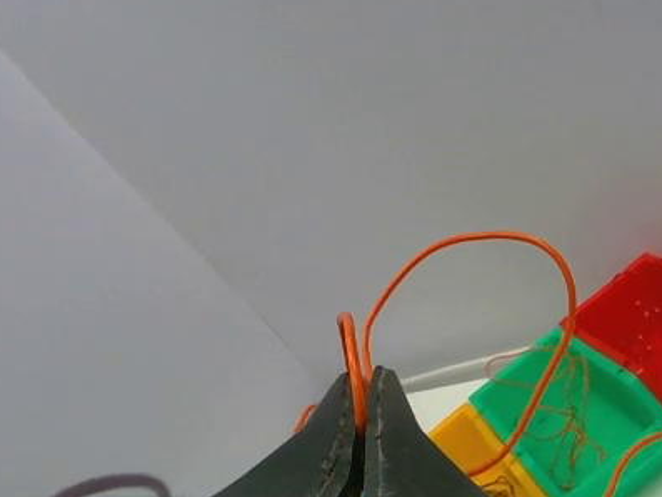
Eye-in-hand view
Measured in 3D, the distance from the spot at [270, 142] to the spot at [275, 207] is four inches.
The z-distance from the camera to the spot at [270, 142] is thirty-one inches.
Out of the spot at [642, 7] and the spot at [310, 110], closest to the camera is the spot at [642, 7].
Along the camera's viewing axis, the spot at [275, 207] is thirty-four inches out.
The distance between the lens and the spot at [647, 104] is twenty-two inches.
